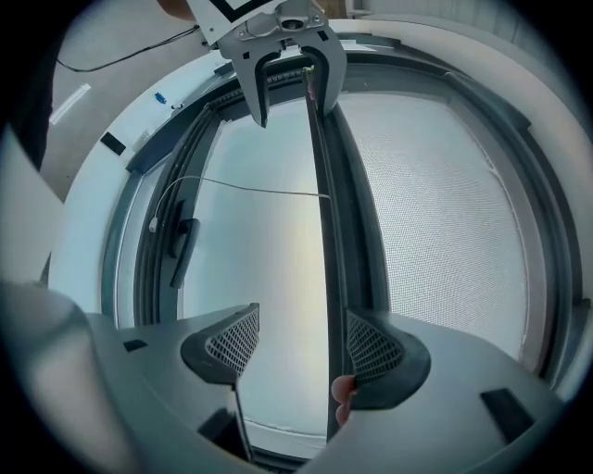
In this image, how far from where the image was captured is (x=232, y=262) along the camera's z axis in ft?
0.690

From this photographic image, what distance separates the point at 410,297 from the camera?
148mm

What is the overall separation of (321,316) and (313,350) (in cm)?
4.9

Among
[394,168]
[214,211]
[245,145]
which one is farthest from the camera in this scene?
[245,145]

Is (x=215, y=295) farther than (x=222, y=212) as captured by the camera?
No

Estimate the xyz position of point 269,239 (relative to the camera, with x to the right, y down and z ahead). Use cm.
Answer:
(-4.5, 0.1, 20.8)

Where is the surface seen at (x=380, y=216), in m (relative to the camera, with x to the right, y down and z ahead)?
(0.117, -0.032, 0.184)

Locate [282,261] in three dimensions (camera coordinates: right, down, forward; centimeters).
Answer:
(-2.4, 3.3, 19.5)

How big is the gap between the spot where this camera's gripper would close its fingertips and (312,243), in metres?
0.101

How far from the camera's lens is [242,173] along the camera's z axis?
0.259m

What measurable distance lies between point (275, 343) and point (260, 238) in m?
0.156

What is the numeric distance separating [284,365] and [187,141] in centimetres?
51.7

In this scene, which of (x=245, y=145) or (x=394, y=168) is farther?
(x=245, y=145)

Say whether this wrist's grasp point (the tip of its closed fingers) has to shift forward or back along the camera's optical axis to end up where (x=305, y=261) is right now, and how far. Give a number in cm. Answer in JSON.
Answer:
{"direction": "forward", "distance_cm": 8.2}

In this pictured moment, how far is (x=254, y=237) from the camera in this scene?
214 millimetres

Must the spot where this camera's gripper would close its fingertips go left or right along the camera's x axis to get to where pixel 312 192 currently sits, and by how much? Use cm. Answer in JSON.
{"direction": "right", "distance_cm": 2.9}

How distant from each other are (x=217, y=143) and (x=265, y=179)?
0.251 meters

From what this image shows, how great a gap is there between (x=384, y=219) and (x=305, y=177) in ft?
0.465

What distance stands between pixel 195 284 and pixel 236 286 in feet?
0.301

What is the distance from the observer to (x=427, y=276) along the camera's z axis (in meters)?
0.149

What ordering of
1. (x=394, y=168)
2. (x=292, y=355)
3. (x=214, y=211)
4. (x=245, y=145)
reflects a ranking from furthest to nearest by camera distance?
1. (x=245, y=145)
2. (x=214, y=211)
3. (x=394, y=168)
4. (x=292, y=355)

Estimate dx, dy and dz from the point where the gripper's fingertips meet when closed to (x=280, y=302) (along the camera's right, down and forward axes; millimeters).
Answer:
(-18, 34, 74)

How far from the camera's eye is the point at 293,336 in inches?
6.50

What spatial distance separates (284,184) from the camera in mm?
230

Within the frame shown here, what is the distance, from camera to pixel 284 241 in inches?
7.97

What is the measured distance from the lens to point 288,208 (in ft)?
0.706

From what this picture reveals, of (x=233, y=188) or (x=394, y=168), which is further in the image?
(x=233, y=188)
